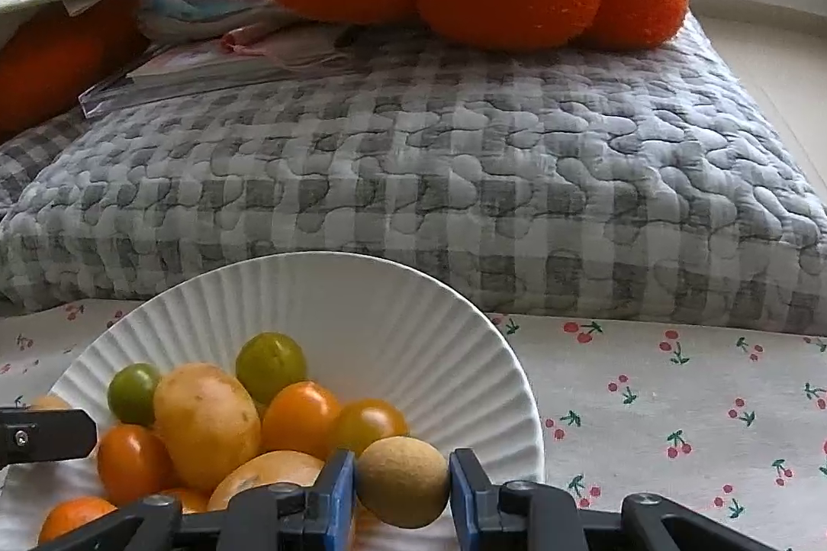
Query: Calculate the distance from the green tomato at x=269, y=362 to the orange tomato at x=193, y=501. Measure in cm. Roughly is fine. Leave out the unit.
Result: 6
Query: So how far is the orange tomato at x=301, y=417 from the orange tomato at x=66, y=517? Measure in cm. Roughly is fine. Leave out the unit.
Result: 9
